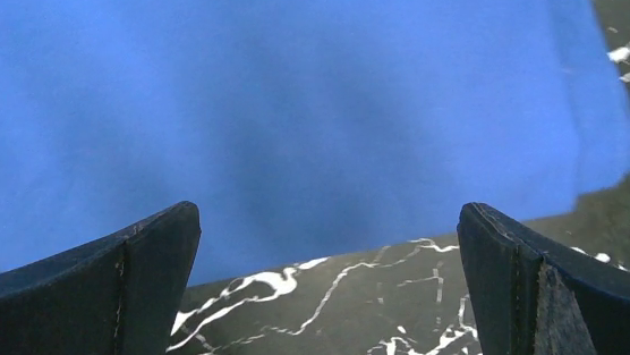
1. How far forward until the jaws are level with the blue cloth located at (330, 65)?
117 millimeters
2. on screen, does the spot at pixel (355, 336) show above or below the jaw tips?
Below
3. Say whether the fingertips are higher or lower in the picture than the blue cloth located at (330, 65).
Lower
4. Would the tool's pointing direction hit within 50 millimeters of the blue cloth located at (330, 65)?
Yes
